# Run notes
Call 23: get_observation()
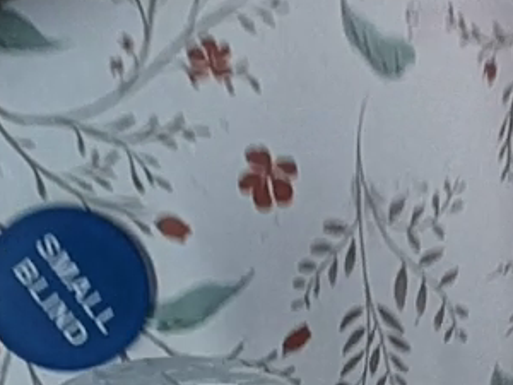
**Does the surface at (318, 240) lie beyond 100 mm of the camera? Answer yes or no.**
Yes.

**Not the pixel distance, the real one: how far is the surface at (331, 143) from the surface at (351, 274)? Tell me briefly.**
Around 39 mm, point to point.

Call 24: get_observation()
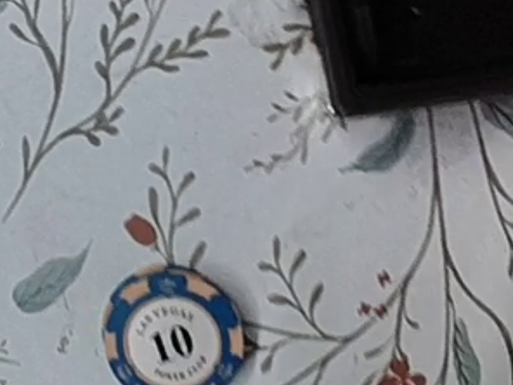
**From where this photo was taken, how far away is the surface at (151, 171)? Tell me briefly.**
Close to 171 mm.

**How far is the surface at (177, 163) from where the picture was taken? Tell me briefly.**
Approximately 171 mm.

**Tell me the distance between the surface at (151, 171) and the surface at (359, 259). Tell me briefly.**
I get 66 mm.

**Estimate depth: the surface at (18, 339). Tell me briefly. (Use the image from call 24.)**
172 mm from the camera.

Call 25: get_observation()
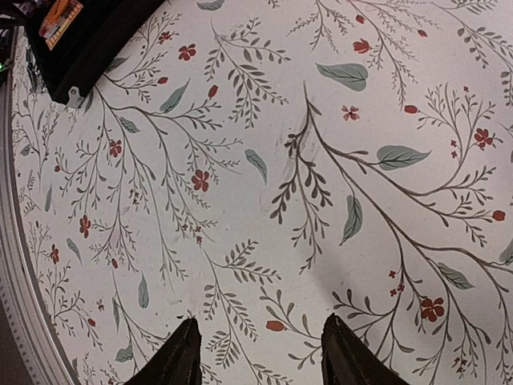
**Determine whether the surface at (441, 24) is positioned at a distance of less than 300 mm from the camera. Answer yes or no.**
Yes.

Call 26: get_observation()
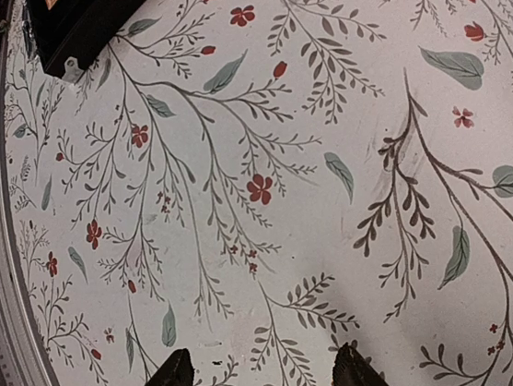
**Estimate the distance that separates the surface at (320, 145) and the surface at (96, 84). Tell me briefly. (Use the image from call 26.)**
Just about 177 mm.

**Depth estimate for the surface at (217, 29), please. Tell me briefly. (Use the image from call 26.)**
172 mm from the camera.

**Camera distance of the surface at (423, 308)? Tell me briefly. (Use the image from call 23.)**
Estimated at 174 mm.

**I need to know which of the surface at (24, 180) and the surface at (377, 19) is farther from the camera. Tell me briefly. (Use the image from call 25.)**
The surface at (24, 180), I'd say.

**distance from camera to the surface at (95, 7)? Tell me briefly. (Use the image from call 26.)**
Roughly 181 mm from the viewpoint.

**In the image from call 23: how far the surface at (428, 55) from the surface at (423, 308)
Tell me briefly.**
Close to 76 mm.

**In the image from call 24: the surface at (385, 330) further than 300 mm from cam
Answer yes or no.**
No.

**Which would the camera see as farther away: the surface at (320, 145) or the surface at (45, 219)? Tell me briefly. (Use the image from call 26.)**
The surface at (45, 219), it's more distant.

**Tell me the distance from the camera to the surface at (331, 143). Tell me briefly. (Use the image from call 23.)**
163 mm from the camera.

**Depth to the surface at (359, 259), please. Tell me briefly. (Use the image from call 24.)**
I'd estimate 171 mm.

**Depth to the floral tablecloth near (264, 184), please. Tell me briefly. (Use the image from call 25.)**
Estimated at 162 mm.

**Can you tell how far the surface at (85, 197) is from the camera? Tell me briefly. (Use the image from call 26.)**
Estimated at 199 mm.

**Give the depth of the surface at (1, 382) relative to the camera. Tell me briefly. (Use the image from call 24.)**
The surface at (1, 382) sits about 172 mm away.

